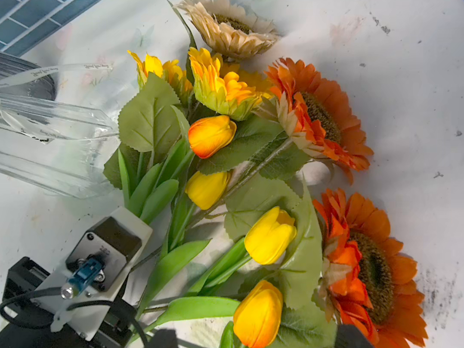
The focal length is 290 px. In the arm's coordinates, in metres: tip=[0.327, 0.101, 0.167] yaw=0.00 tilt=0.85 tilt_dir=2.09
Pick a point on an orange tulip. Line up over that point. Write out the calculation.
Orange tulip: pixel (211, 133)
Going straight down, the gripper lands at: (330, 299)
Error right in the image ≈ -0.094 m
Error up in the image ≈ 0.118 m
Image right, in the arm's axes = (cos(yaw), sin(yaw)) = (cos(0.00), sin(0.00)) = (1.000, 0.000)
Image up, in the arm's axes = (-sin(yaw), cos(yaw)) = (0.000, 1.000)
Move = error right × image right + error up × image up = -0.094 × (1.000, 0.000) + 0.118 × (0.000, 1.000) = (-0.094, 0.118) m
Goal = tip + move = (0.327, 0.101) + (-0.094, 0.118) = (0.233, 0.219) m
Distance to move = √((-0.094)² + 0.118²) = 0.151 m
Already lined up (within 0.02 m)? 0.151 ≥ 0.02, so no
